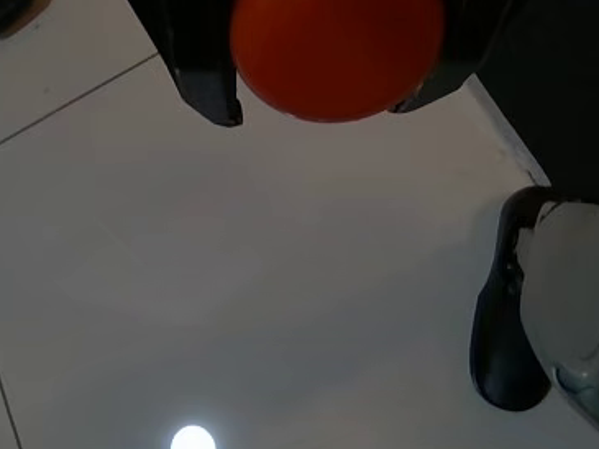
**How far is the red-capped bottle at column 337, row 9 from me, looking through this camera, in m?**
0.066 m

**For this image, determine the depth of the surface at column 32, row 4. Give it in m.**
0.682 m

**What depth does the camera see the surface at column 425, row 13 at, in m?**
0.068 m

